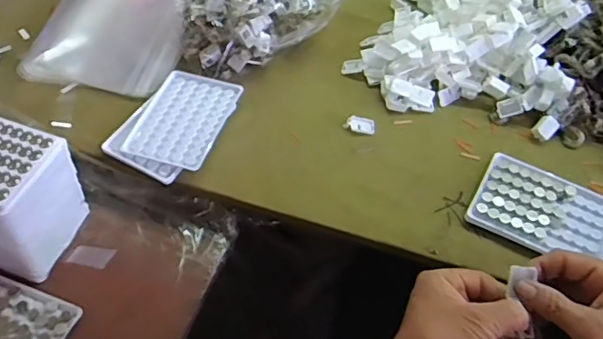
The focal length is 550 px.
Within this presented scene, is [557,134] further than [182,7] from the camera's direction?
No

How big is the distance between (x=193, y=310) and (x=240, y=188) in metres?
0.13

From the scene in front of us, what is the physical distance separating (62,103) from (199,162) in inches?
7.59

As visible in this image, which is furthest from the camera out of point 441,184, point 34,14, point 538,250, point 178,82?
point 34,14

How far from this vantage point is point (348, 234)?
1.799ft

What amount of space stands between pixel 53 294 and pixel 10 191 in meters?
0.12

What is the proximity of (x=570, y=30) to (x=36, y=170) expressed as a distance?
1.918 ft

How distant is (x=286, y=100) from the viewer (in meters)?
0.65

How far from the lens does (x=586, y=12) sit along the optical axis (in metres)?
0.61

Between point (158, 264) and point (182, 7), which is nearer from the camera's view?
point (158, 264)

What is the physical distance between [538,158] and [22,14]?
0.69 meters

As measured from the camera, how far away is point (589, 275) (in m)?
0.40

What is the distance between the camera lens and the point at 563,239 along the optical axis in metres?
0.54

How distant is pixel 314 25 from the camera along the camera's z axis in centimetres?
68.0

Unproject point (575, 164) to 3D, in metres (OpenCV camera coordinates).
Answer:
(0.298, -0.005, 0.602)

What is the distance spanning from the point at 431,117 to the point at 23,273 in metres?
0.47

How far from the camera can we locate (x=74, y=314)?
0.54 m

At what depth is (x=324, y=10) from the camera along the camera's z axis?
0.67m

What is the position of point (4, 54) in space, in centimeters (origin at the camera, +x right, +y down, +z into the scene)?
(-37.6, -14.6, 69.2)

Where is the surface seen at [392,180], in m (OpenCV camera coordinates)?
(0.098, 0.012, 0.592)

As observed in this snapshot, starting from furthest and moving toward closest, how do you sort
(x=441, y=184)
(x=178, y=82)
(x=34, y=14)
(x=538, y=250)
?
(x=34, y=14) > (x=178, y=82) > (x=441, y=184) > (x=538, y=250)

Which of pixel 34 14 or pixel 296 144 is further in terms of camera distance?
pixel 34 14

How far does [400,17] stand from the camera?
0.71 metres
